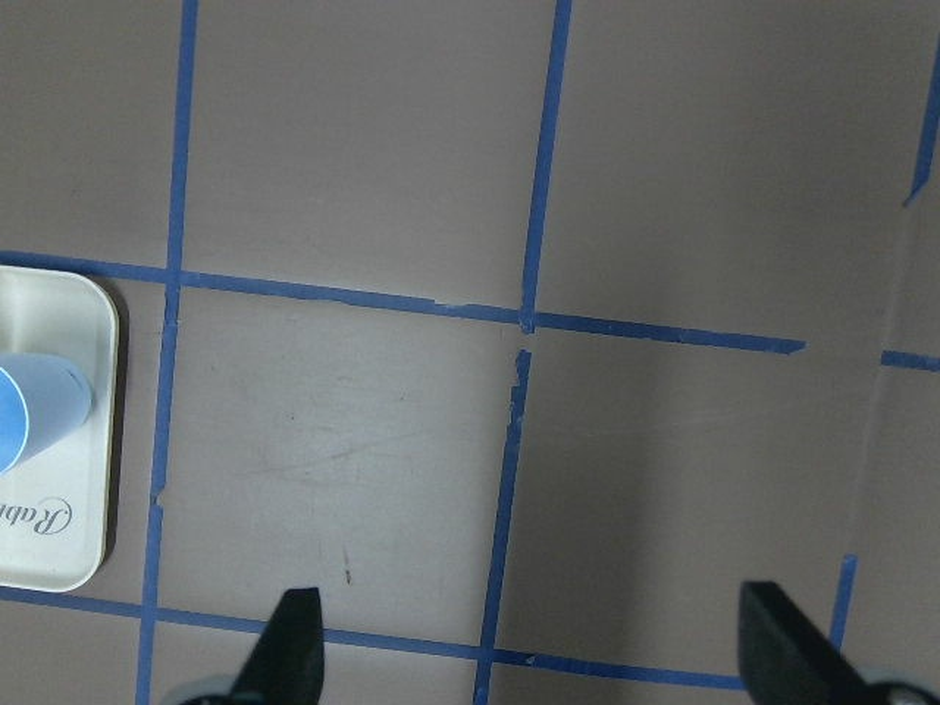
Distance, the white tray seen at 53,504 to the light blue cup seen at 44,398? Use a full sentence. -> The vector from the white tray seen at 53,504 to the light blue cup seen at 44,398 has a length of 11.3 cm.
